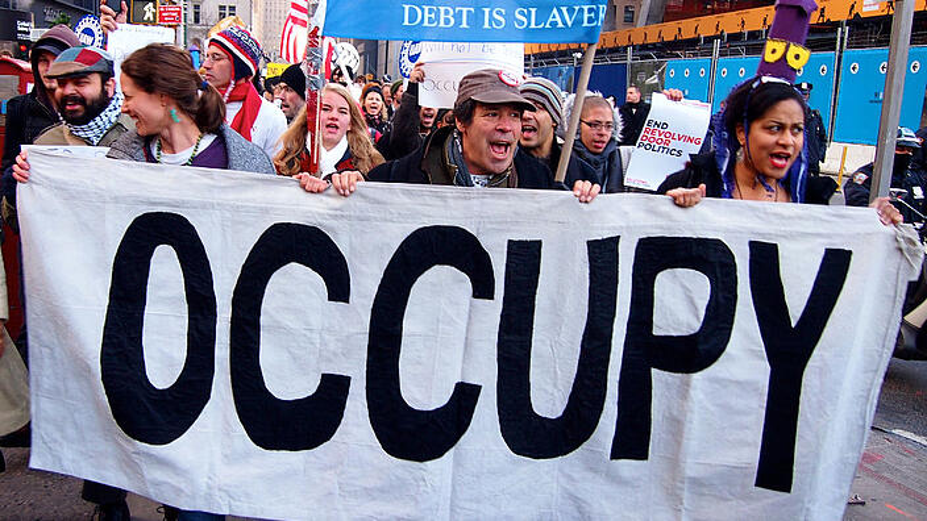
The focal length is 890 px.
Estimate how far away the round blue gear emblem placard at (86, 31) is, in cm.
894.5
